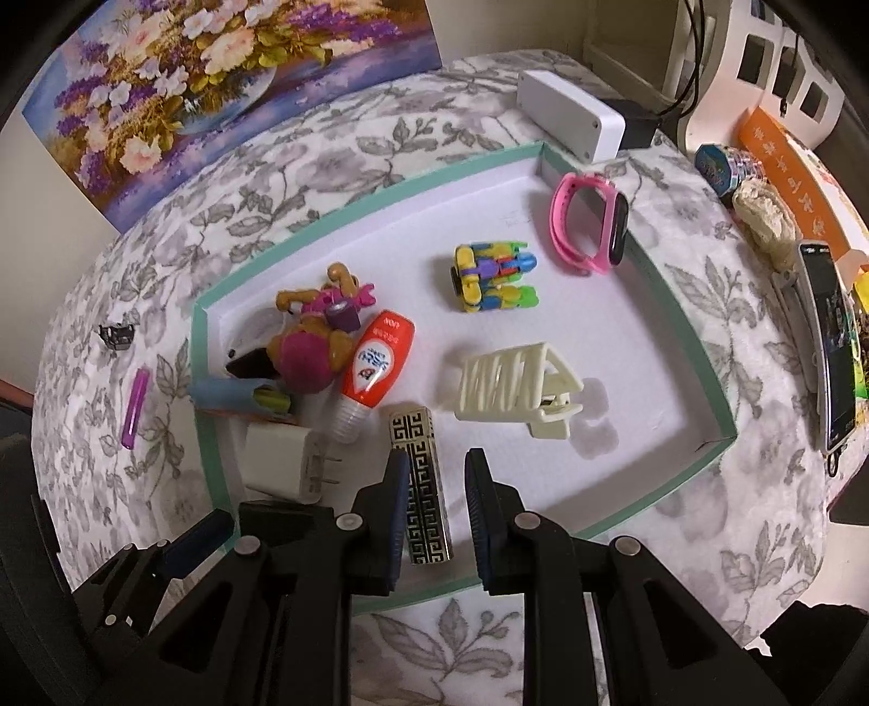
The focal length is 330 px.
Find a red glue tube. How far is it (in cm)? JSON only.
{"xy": [384, 344], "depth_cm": 17.4}
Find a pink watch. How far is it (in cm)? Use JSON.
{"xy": [614, 226], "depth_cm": 15.0}
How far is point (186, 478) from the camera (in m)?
0.201
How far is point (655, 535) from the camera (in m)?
0.140
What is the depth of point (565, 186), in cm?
17.3
